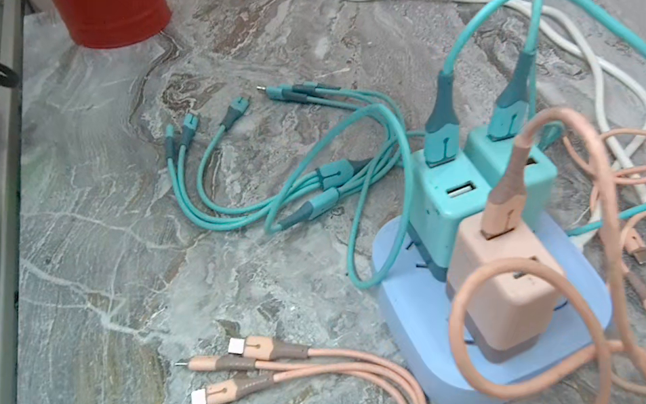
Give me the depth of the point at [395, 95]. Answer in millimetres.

360 mm

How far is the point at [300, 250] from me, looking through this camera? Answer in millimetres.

268 mm

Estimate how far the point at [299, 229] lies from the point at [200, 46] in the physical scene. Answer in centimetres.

22.9 cm

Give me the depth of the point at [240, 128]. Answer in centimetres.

34.9 cm

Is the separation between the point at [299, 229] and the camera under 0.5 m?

Yes

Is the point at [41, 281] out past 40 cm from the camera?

No

